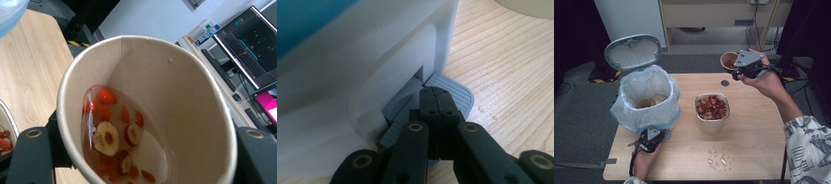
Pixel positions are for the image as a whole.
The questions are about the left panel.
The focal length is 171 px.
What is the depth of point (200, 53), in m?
1.367
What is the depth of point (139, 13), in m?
1.530
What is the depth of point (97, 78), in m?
0.108
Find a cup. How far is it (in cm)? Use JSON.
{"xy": [172, 86], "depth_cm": 10.6}
